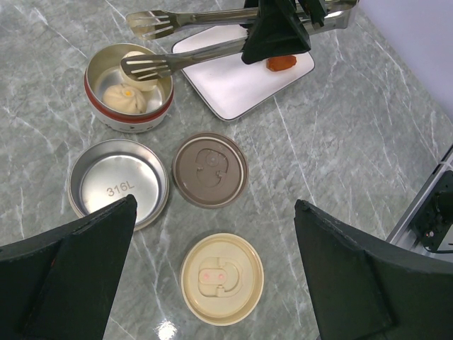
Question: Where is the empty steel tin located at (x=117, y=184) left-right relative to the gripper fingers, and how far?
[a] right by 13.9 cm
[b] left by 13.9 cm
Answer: [b] left by 13.9 cm

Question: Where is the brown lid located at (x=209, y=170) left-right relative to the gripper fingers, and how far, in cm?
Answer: Left by 2.0 cm.

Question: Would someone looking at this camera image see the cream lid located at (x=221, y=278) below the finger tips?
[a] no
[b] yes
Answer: [b] yes

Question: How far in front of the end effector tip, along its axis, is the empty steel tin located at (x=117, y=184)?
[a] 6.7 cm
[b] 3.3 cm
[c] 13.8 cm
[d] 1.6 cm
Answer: [c] 13.8 cm

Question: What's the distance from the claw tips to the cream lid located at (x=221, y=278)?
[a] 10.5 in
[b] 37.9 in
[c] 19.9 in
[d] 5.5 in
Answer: [a] 10.5 in

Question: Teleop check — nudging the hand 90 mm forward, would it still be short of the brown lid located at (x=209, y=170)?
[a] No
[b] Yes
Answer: [b] Yes

